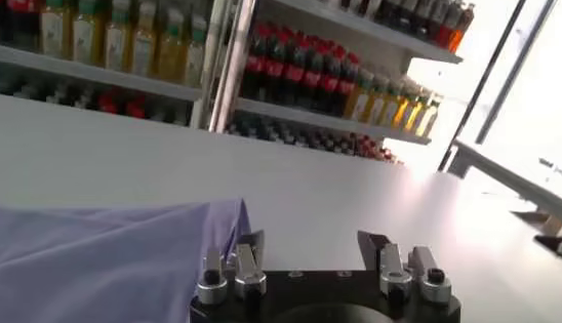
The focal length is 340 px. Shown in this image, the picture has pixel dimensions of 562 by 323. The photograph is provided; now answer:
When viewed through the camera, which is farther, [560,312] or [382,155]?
[382,155]

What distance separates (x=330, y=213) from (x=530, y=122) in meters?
2.943

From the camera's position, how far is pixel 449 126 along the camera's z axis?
2328 millimetres

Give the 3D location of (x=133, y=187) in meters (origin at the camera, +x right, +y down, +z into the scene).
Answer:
(-0.163, 0.028, 0.380)

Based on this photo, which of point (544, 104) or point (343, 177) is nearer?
point (343, 177)

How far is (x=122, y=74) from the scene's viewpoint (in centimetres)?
97.0

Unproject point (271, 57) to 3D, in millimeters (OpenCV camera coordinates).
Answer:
(-31, -342, 1111)

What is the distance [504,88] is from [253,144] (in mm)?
2435

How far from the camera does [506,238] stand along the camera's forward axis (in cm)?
56.7

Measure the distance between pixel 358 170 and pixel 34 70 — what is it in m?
1.131

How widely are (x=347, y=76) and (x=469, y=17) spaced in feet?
1.868

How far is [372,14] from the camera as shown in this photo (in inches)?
45.99

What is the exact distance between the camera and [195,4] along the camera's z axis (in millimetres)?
1274

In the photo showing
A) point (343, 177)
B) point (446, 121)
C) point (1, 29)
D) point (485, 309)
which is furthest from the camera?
point (446, 121)

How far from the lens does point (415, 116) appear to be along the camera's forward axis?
1376 mm

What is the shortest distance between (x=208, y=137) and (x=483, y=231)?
0.495 m

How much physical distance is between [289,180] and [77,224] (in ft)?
0.951

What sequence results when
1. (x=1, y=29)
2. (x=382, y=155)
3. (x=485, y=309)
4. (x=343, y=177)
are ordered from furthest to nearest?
(x=382, y=155)
(x=1, y=29)
(x=343, y=177)
(x=485, y=309)

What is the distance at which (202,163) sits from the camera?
18.80 inches

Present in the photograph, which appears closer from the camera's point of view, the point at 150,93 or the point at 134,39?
the point at 134,39

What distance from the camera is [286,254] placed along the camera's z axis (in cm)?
35.1

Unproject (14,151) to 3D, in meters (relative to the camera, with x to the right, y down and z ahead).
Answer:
(-0.289, -0.011, 0.374)

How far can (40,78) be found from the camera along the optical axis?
3.720ft
